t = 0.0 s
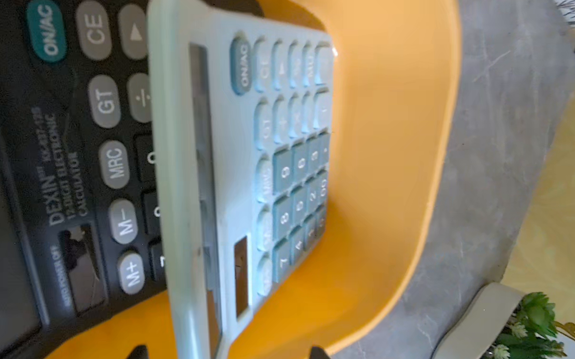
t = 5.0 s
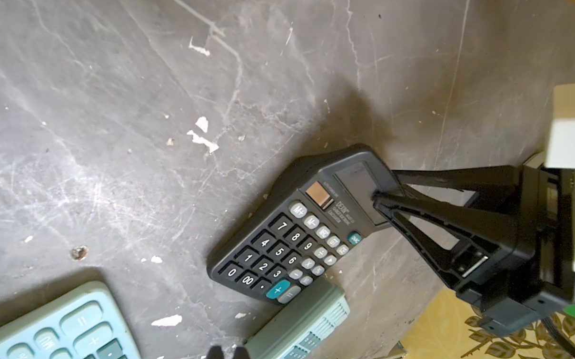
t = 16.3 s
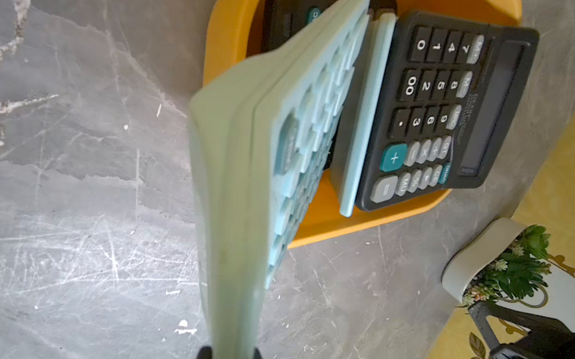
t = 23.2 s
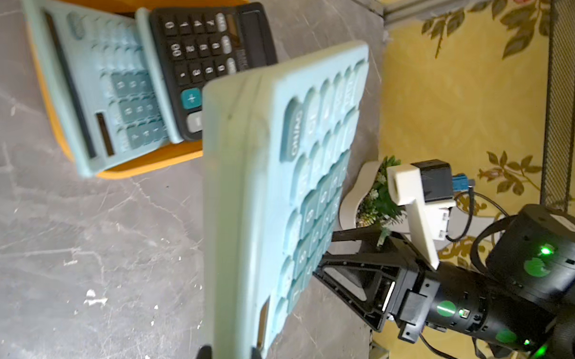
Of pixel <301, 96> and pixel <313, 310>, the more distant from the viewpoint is pixel <313, 310>.
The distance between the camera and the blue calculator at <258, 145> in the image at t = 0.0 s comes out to 0.126 m.
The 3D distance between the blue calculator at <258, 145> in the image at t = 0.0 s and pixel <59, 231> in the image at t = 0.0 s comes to 0.077 m.
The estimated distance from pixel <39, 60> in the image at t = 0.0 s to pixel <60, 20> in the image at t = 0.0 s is 0.013 m.
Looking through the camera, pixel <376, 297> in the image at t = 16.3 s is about 0.480 m away.
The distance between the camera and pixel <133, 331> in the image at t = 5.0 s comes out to 0.227 m.
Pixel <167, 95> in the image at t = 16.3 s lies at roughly 0.192 m from the camera.
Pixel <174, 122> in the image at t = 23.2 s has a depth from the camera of 0.287 m.
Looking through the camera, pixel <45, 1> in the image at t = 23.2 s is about 0.184 m away.
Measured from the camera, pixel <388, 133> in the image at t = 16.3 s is 0.214 m away.
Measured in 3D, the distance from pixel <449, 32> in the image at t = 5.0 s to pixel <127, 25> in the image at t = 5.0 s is 0.248 m.
